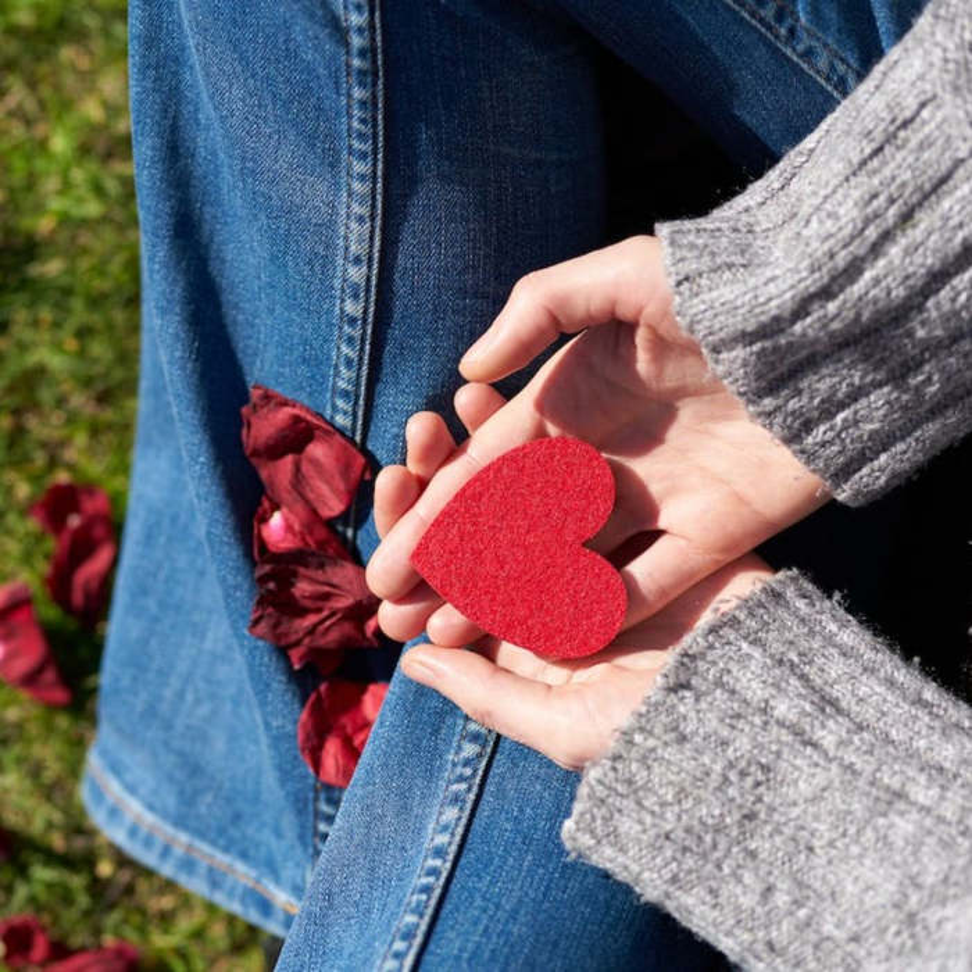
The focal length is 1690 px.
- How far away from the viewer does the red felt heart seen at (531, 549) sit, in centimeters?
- 53.1 centimeters
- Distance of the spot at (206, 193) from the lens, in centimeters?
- 55.8 centimeters
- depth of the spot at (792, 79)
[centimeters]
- 50.9 centimeters
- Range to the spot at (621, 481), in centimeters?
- 53.7 centimeters
